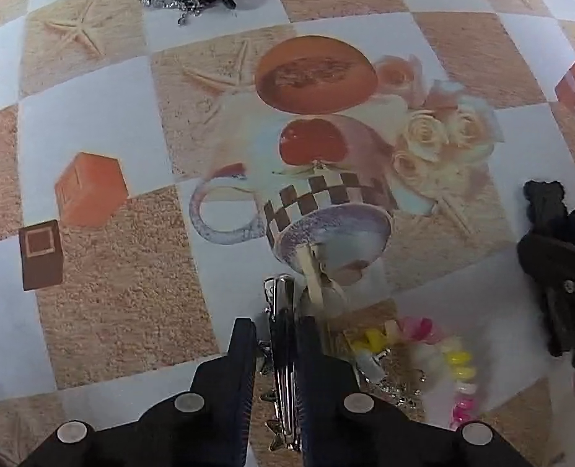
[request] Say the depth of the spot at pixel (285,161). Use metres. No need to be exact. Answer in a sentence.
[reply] Along the camera's viewing axis, the spot at pixel (285,161) is 0.14 m out.
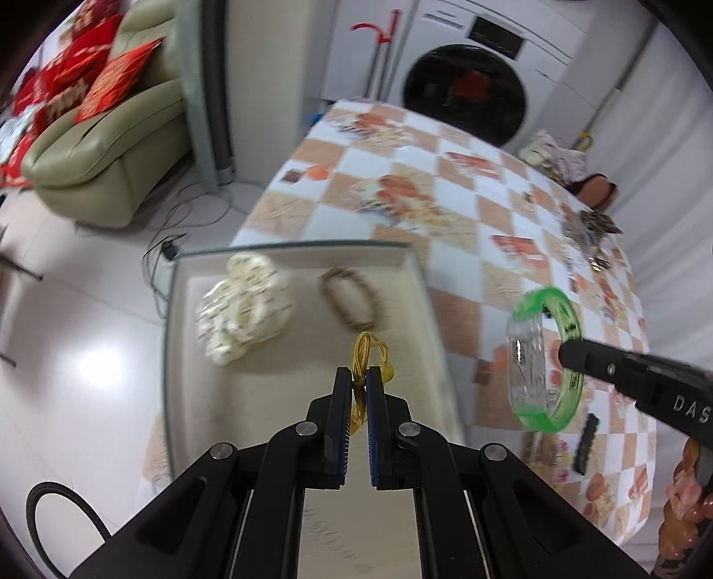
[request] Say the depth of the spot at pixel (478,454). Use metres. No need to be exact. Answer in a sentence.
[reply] Along the camera's viewing axis, the spot at pixel (478,454) is 0.07 m out.
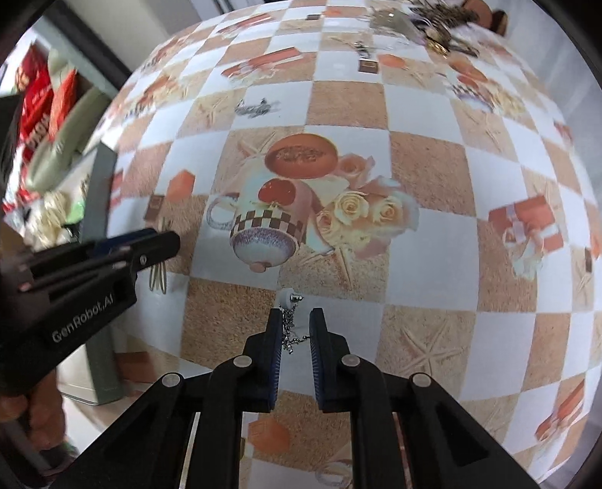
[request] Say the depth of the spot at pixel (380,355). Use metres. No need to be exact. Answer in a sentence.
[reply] Along the camera's viewing axis, the spot at pixel (380,355) is 0.12 m out.
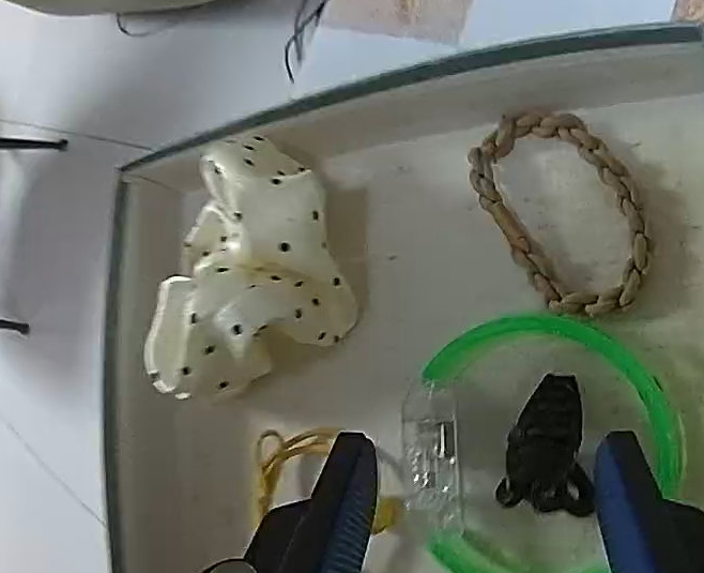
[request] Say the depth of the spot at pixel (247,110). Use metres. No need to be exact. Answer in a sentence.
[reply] Along the camera's viewing axis, the spot at pixel (247,110) is 1.10 m out.
